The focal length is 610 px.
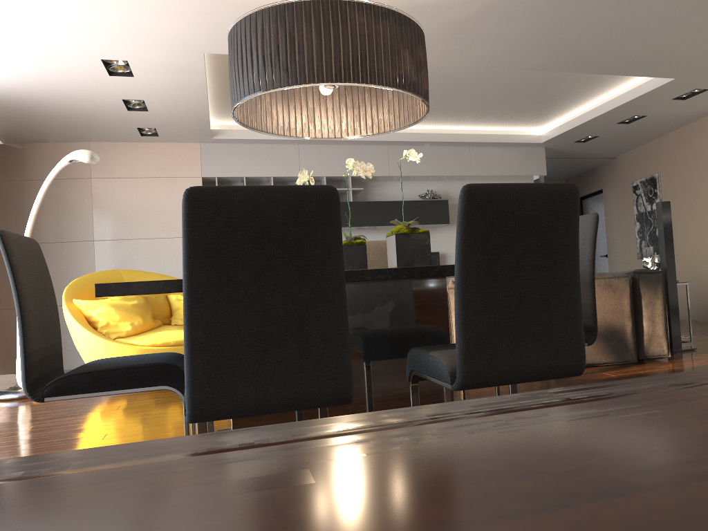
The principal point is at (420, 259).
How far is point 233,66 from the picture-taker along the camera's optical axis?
7.50 ft

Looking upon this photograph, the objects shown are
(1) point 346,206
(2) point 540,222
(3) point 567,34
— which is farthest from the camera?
(1) point 346,206

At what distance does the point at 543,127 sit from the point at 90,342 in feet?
19.7

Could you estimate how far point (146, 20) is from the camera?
3.92 meters

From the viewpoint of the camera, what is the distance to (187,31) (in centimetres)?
412

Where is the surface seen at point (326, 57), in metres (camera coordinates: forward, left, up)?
(2.11, 0.33, 0.70)

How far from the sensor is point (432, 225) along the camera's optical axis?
812 cm

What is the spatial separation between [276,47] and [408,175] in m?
5.77

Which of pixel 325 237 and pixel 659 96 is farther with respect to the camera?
pixel 659 96

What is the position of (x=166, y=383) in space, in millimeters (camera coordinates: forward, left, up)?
(2071, 868, -422)

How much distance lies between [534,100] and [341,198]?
2.74 metres

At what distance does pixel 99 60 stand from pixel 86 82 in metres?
0.55

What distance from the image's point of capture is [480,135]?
7.99 metres

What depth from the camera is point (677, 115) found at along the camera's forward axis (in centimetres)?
722

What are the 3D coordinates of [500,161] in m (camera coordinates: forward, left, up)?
(8.30, -1.08, 1.34)

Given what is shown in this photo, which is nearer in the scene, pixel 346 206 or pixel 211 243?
pixel 211 243

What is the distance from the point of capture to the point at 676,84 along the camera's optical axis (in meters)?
5.99

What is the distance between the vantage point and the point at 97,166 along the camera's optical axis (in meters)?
6.77

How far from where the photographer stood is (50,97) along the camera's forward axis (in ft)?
17.3

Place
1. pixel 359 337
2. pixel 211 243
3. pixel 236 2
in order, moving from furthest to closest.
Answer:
1. pixel 236 2
2. pixel 359 337
3. pixel 211 243

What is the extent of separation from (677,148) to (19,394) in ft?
25.2

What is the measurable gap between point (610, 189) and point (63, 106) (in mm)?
7718
